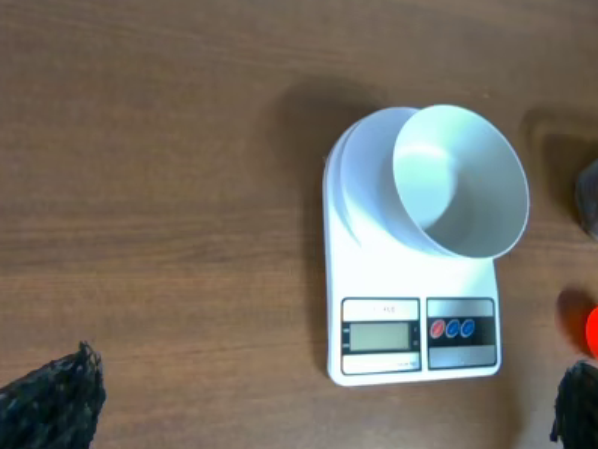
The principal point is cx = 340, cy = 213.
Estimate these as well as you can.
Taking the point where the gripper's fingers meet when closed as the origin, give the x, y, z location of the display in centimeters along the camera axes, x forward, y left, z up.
(27.0, -2.9, -5.9)
